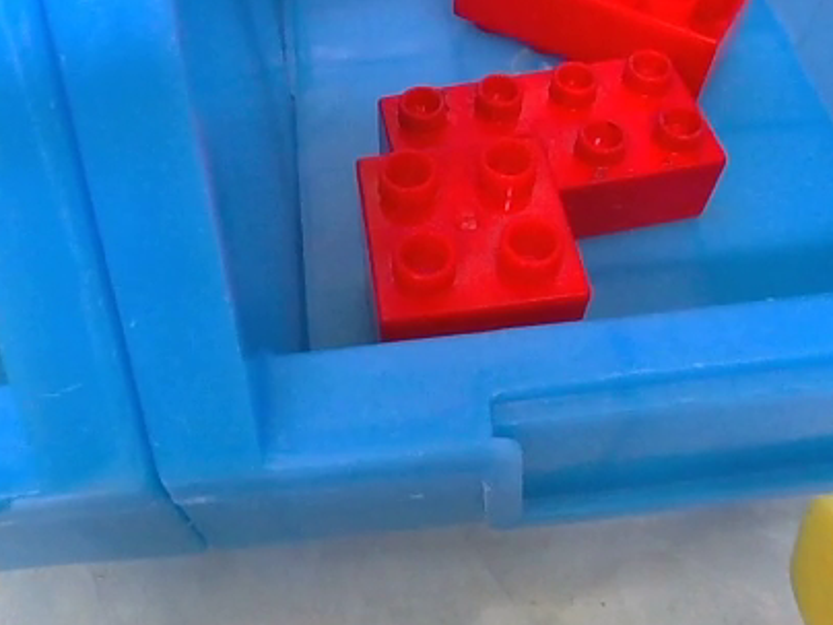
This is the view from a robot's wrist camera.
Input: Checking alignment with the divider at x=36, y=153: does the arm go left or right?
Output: left
